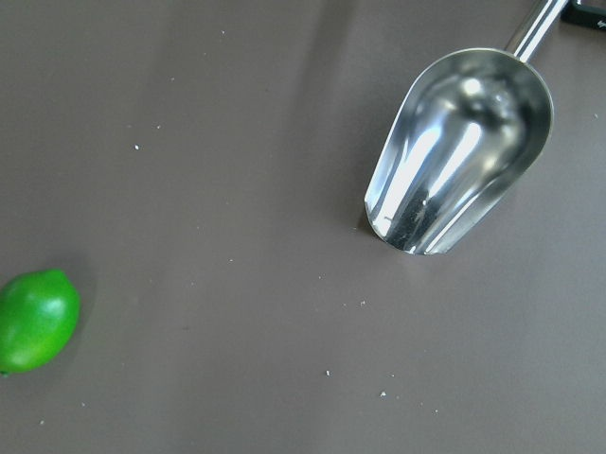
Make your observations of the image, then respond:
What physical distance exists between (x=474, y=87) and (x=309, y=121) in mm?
122

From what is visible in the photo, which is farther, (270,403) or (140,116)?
(140,116)

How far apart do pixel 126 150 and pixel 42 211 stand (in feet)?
0.262

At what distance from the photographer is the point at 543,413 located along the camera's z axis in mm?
294

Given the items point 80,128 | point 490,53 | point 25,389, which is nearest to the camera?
point 490,53

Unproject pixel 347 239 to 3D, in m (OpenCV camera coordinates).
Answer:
(0.032, 0.010, 0.323)

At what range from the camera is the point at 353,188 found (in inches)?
13.01

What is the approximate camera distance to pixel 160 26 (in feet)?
1.198

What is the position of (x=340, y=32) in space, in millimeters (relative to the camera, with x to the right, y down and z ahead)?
(29, -157, 356)

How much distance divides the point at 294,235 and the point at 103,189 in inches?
6.04

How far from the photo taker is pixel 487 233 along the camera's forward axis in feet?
1.046

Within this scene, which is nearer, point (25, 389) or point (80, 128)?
point (25, 389)

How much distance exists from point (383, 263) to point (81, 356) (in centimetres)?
23.0

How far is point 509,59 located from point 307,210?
171mm

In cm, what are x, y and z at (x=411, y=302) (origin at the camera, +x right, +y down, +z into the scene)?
(7.7, 5.5, 31.3)

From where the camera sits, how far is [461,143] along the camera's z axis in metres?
0.309

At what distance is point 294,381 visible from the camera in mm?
307

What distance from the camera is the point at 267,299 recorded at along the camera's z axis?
0.318 m

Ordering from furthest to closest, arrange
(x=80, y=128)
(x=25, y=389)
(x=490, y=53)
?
(x=80, y=128) > (x=25, y=389) > (x=490, y=53)

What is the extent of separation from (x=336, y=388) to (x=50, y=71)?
1.117 feet

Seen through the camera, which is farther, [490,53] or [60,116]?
[60,116]

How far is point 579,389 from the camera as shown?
0.969 feet

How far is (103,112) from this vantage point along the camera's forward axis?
35.3 cm
